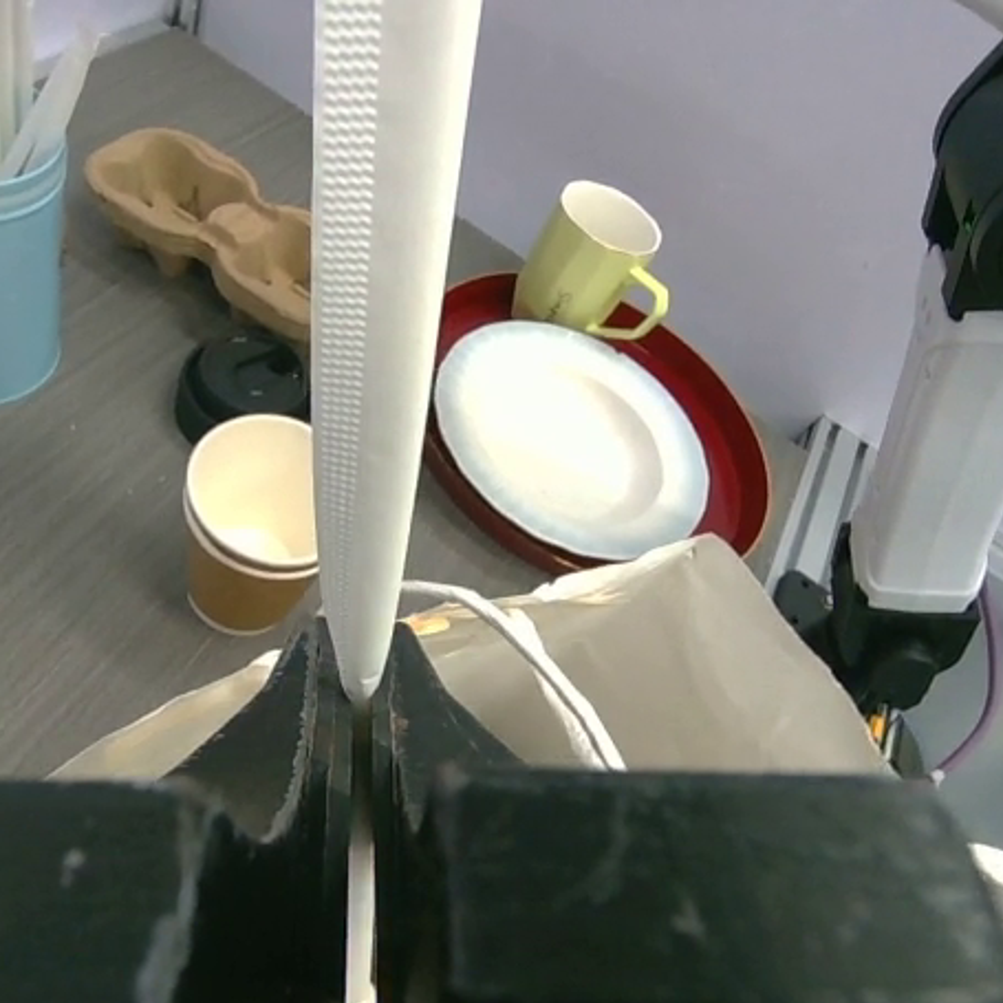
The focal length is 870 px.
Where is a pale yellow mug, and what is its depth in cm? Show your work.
Pixel: (594, 254)
Opposite edges: (583, 332), (614, 188)
Size in pixels = √((614 - 583)² + (332 - 188)²) = 147 px
Actual size ≈ 11.0 cm
Distance = focal length × actual size / size in pixels = 870 × 11.0 / 147 = 65.1 cm
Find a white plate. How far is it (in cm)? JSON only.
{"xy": [574, 441], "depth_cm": 62.5}
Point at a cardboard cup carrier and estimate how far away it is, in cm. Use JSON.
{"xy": [199, 199], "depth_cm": 64.1}
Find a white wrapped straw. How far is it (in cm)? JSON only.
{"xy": [386, 333], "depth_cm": 8.4}
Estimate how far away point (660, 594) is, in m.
0.265
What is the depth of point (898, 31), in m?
0.584
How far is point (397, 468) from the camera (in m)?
0.094
